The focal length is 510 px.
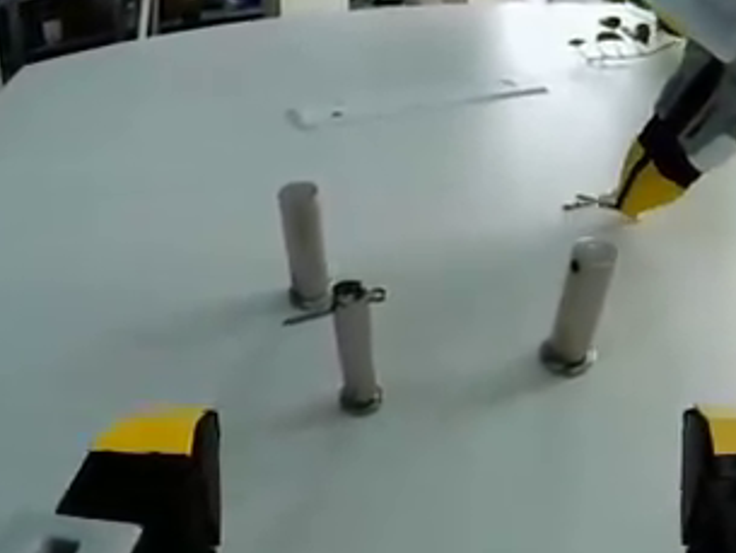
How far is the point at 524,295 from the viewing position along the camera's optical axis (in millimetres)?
270

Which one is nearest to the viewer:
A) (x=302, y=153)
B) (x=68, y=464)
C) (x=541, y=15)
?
(x=68, y=464)

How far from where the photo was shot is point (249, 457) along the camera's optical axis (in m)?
0.199

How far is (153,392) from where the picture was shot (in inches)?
8.85

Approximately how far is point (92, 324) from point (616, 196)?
34.3 cm

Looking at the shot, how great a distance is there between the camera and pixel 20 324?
10.00 inches

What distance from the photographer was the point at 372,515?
7.00 inches

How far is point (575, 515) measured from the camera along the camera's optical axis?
169 mm

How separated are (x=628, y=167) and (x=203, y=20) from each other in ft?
14.626

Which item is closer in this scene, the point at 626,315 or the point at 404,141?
the point at 626,315

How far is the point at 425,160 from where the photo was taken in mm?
403

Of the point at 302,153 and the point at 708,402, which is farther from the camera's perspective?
the point at 302,153

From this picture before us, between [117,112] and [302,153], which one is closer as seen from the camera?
[302,153]

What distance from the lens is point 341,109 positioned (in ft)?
1.636

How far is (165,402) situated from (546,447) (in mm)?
168

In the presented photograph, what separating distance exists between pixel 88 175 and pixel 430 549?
0.399 metres

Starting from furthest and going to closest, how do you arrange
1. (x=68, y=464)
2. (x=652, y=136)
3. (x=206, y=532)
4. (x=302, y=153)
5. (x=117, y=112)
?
(x=117, y=112)
(x=302, y=153)
(x=652, y=136)
(x=68, y=464)
(x=206, y=532)

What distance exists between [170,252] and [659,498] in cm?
29.8

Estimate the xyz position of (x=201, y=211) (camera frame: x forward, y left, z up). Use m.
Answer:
(0.350, 0.120, 0.043)

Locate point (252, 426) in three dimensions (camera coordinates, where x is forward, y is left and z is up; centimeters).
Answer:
(21.2, 5.1, -6.6)

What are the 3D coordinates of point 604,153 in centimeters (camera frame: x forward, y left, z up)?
(40.9, -21.0, 10.6)

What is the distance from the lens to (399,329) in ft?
0.838

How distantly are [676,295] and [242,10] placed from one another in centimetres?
456.0
